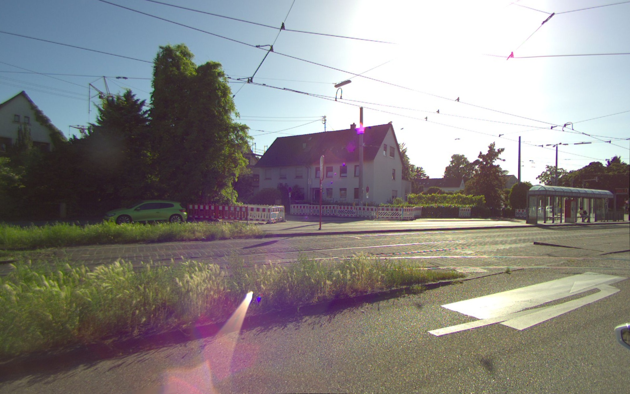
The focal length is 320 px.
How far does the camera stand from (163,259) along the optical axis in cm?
762

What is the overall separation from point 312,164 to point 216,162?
22.3m

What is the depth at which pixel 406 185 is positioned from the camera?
48127 mm

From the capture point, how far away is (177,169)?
2294cm

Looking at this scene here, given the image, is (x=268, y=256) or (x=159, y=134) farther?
(x=159, y=134)

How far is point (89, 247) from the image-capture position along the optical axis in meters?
9.22

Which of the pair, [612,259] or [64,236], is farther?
[64,236]

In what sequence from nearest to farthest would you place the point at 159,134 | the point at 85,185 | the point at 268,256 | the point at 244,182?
the point at 268,256, the point at 85,185, the point at 159,134, the point at 244,182

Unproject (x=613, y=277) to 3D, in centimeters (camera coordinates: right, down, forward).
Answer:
(594, 151, 648)

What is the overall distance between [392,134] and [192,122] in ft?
95.3

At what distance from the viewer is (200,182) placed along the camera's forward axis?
23.3 meters

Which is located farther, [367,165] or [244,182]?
[244,182]

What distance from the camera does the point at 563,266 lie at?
749 cm

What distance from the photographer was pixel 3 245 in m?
9.22

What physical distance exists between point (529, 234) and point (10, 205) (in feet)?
90.2

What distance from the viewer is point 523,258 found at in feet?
27.8

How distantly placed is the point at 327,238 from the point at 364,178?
2794cm

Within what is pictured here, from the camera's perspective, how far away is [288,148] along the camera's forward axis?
48.5 metres

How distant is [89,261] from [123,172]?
610 inches

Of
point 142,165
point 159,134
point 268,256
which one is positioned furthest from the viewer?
point 159,134

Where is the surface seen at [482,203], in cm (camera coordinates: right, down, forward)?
(2021, 47, 3959)

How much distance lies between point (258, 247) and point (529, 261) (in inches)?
286

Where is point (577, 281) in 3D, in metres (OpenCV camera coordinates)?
(4.96, 1.50, 6.16)
